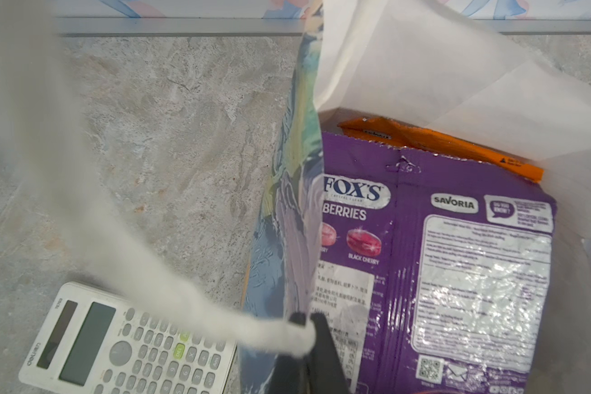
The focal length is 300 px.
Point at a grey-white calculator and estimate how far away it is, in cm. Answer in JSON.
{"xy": [108, 355], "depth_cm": 26.7}
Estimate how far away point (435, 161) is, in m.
0.17
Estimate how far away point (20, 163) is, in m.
0.31
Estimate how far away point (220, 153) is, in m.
0.35
